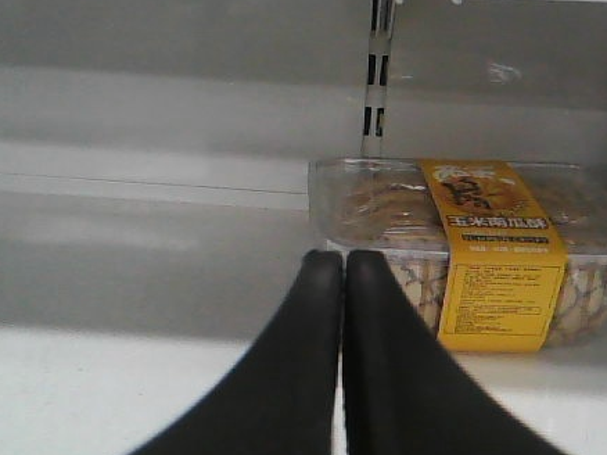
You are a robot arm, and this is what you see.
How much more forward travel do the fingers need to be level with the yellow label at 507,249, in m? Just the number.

0.266

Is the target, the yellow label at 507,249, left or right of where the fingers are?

right

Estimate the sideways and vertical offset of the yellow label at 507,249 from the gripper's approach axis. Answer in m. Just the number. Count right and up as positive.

0.103, -0.151

